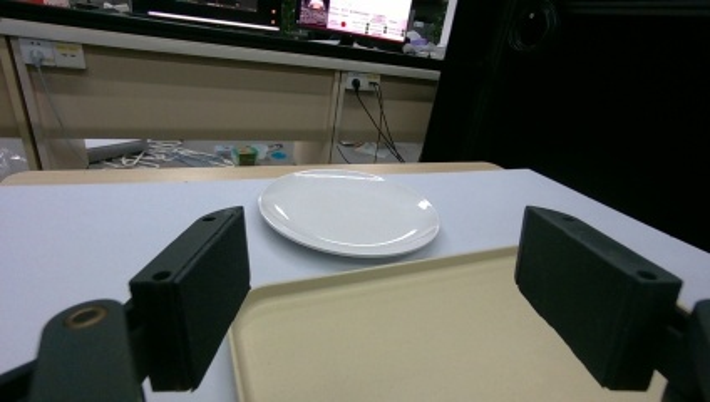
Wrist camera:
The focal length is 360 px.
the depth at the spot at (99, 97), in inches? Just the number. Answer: 47.0
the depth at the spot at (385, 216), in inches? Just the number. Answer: 17.1
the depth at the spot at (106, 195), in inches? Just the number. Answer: 15.0
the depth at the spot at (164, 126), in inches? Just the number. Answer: 51.5
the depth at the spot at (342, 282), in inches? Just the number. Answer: 12.0
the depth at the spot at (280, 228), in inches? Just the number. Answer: 14.3
